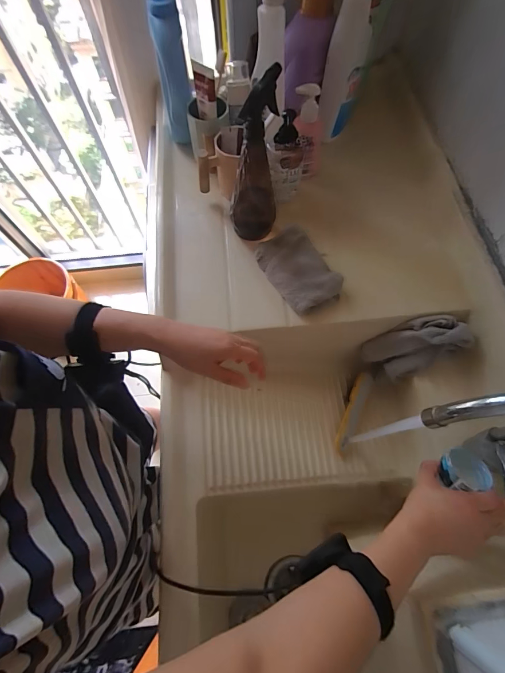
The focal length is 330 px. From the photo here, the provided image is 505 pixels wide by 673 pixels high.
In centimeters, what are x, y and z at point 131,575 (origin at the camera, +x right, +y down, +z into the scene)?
(-16.6, 32.8, 45.7)

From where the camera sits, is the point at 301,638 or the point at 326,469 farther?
the point at 326,469

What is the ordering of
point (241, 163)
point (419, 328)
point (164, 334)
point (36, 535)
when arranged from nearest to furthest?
point (36, 535), point (164, 334), point (241, 163), point (419, 328)

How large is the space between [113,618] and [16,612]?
1.013 feet

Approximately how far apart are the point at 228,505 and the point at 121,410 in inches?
12.07

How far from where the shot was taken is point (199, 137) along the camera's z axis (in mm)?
616

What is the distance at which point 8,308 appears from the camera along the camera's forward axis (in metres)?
0.386

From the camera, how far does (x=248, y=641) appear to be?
0.280 m

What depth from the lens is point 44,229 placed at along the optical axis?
4.941 feet

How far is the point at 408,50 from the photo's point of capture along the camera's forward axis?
2.573 ft

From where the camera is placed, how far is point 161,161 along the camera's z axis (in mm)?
824

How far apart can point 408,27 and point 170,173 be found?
613mm

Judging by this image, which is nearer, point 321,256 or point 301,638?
point 301,638

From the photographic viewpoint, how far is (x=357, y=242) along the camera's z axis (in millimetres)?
622

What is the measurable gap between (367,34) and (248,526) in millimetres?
923

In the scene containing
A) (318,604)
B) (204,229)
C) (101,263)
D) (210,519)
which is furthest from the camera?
(101,263)

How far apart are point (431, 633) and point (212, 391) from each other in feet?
1.337

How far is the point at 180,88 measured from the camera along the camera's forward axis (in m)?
0.646

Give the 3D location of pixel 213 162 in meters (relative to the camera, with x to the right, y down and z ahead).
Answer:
(-0.071, -0.319, 0.611)

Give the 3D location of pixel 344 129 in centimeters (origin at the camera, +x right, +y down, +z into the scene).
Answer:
(20.5, -45.9, 73.8)

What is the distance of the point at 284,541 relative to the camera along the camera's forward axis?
24.85 inches

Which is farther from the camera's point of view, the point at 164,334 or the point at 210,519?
the point at 210,519

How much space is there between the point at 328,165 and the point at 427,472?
586 millimetres
